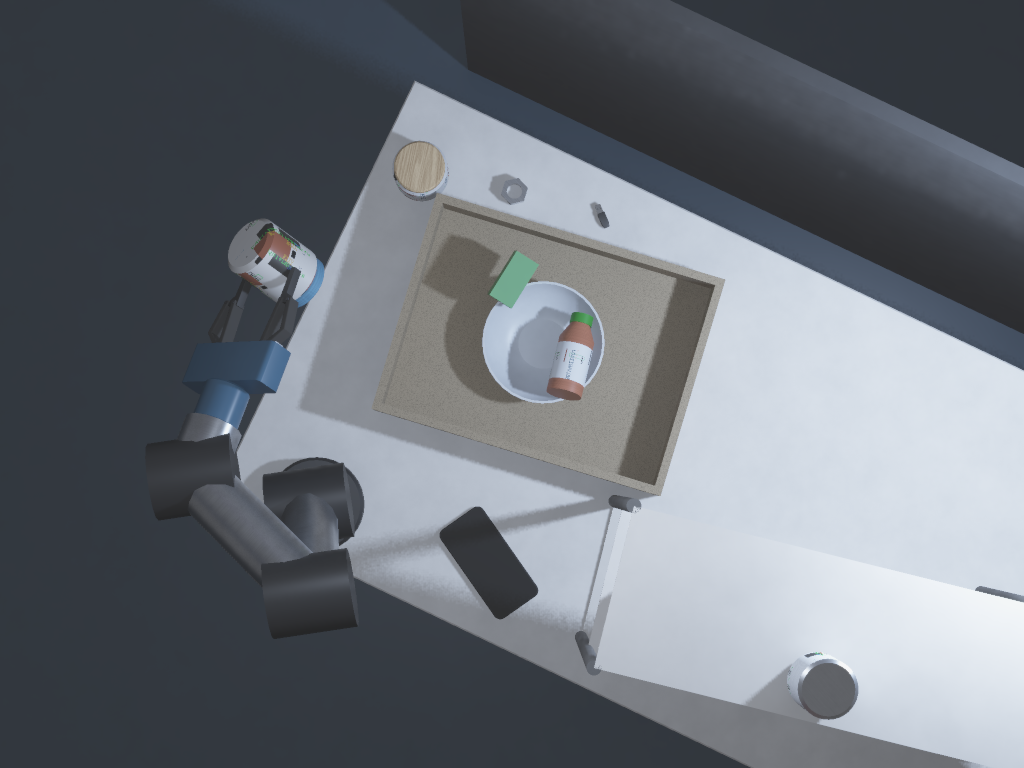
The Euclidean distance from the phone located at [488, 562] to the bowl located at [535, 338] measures 0.31 m.
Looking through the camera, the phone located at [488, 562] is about 3.57 m away.
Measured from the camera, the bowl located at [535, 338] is 3.58 m away.
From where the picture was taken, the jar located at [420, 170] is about 3.50 m away.
